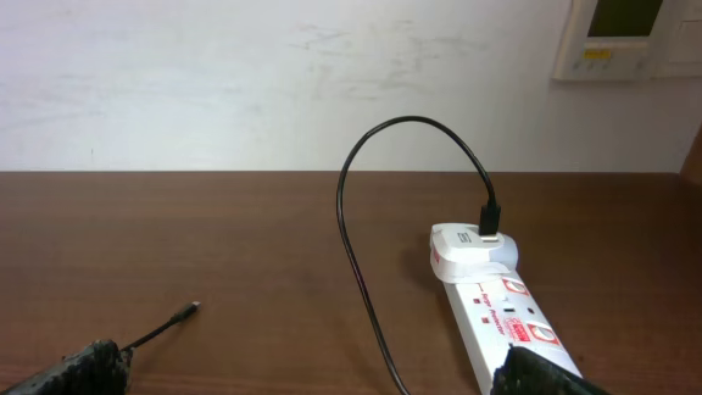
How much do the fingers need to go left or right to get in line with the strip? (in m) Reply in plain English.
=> That's 0.147 meters to the right.
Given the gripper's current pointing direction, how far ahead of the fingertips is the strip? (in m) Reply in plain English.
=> About 0.191 meters, forward only.
